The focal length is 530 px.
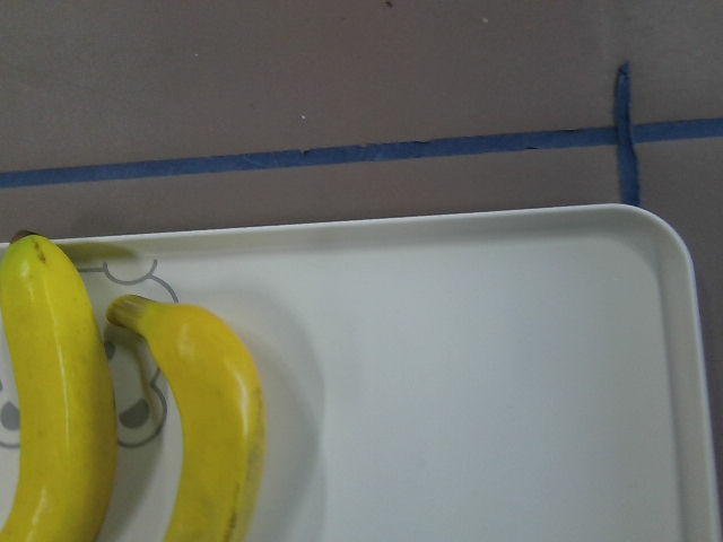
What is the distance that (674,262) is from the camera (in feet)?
0.808

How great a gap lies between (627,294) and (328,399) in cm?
15.4

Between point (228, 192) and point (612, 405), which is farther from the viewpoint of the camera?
point (228, 192)

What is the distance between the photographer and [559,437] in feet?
0.806

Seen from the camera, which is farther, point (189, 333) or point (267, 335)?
point (267, 335)

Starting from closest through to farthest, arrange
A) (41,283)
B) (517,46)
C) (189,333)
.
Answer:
(189,333), (41,283), (517,46)

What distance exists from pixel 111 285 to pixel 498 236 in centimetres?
20.8

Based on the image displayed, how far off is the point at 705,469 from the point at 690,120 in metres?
0.169

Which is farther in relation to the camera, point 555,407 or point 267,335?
point 267,335

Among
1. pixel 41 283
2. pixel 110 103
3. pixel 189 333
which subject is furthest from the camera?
pixel 110 103

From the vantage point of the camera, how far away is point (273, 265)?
276 millimetres

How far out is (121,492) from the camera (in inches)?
10.52

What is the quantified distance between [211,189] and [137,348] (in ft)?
0.310

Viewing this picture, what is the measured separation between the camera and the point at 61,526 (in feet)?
0.774

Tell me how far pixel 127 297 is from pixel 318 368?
10.9cm

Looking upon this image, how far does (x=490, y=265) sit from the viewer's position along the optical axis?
262mm

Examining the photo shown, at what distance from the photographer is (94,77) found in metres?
0.312

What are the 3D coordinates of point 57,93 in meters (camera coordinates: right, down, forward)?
(-0.183, -0.108, 0.313)

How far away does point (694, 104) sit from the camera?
26.6 centimetres

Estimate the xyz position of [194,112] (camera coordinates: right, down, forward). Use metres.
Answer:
(-0.095, -0.092, 0.300)

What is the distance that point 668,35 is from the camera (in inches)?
10.76

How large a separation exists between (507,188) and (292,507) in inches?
7.57

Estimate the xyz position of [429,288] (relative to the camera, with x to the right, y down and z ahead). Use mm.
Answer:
(34, 7, 264)
